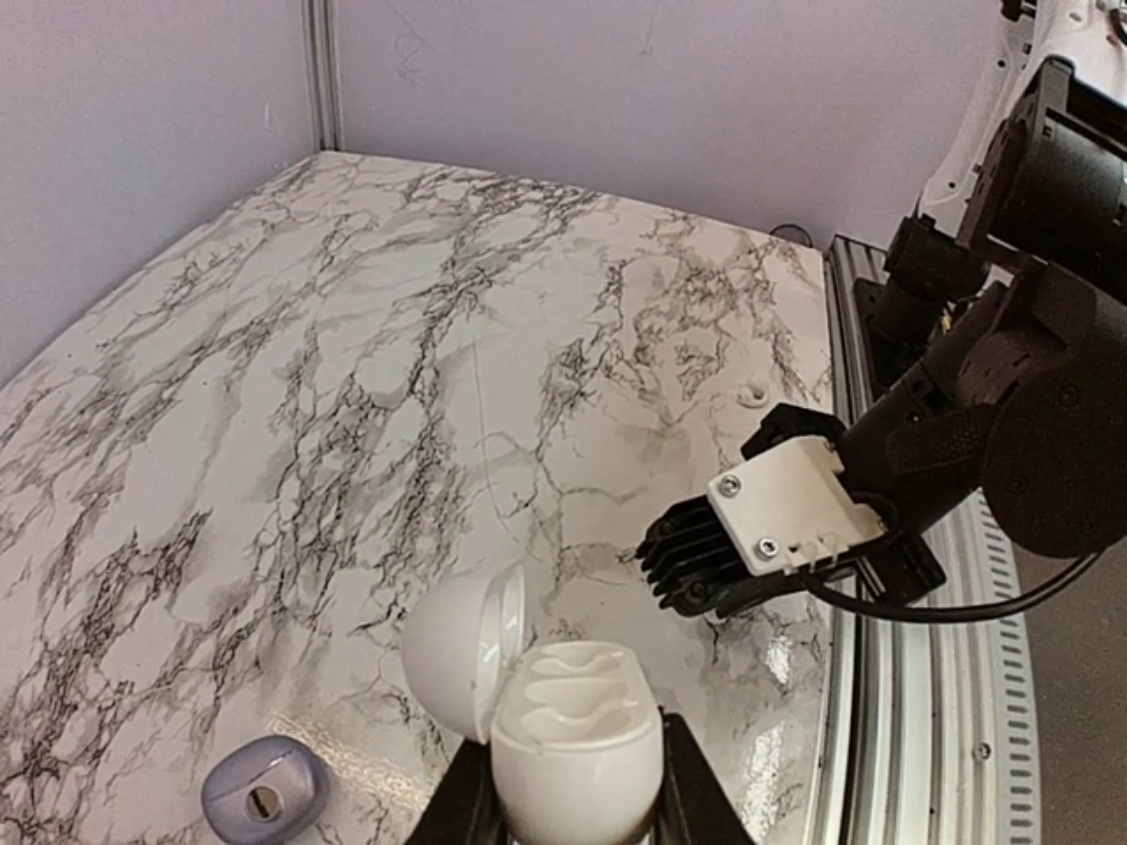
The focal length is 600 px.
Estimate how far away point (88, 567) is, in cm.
28.5
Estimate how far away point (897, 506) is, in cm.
20.9
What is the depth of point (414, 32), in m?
0.64
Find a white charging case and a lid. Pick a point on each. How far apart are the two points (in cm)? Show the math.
White charging case: at (566, 713), depth ≈ 7.1 cm
Lid: at (467, 632), depth ≈ 7.6 cm
Gap in the image plane ≈ 1.6 cm
Depth gap = 7.6 - 7.1 = 0.5 cm
Distance = √(gap in the image plane² + depth gap²) = √(1.6² + 0.5²) = 1.7 cm
